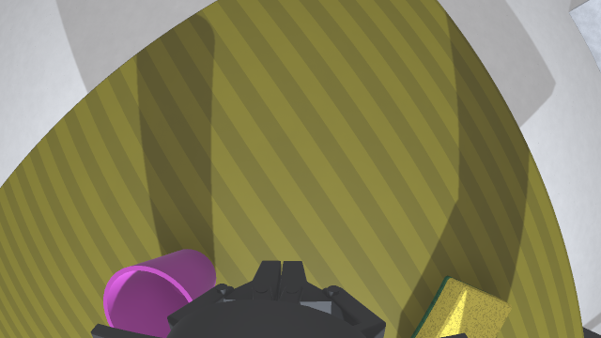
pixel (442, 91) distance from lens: 256 millimeters
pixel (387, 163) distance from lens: 251 millimeters
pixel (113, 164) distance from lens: 237 millimeters
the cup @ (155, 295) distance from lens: 205 millimeters
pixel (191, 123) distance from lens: 243 millimeters
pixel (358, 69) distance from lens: 252 millimeters
